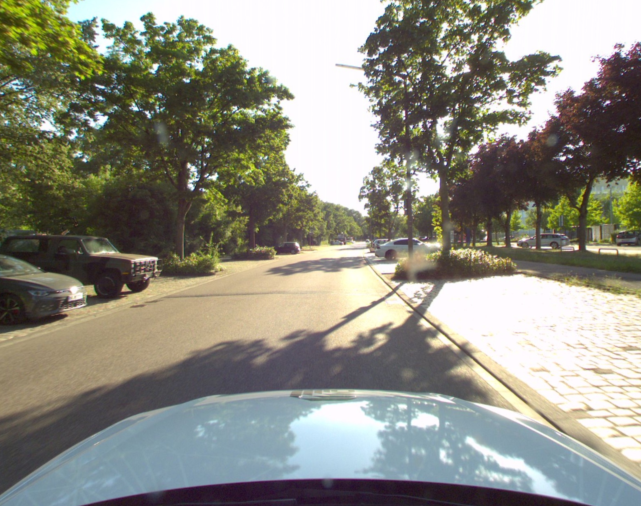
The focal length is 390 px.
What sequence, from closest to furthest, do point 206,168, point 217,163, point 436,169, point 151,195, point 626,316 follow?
point 626,316, point 436,169, point 206,168, point 217,163, point 151,195

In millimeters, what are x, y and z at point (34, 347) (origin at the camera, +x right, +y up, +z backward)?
(-4657, -1500, -6427)

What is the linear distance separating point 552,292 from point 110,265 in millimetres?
11963

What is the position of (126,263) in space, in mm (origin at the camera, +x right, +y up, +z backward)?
(-5968, -297, -12046)

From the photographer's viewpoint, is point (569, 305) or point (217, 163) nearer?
point (569, 305)

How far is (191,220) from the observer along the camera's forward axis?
3245cm

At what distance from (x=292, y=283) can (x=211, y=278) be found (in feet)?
17.9

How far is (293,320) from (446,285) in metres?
6.64

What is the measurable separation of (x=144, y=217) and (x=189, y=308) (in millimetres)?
18647

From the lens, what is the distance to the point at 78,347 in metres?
6.28

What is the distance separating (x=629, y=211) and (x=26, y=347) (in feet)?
169

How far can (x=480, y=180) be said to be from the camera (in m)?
37.6

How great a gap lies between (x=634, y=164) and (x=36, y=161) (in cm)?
2941

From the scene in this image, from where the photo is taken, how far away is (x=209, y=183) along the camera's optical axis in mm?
20867

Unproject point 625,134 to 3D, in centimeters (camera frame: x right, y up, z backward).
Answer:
(1479, 568, -1916)

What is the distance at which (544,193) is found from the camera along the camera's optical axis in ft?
103

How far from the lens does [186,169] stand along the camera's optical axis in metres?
22.5

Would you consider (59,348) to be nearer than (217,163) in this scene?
Yes

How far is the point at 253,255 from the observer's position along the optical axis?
35844mm

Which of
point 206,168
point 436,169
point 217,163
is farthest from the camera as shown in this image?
point 217,163

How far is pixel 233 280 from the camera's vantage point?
57.1 ft

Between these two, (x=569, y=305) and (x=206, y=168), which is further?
(x=206, y=168)

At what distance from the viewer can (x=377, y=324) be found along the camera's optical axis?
7.40m
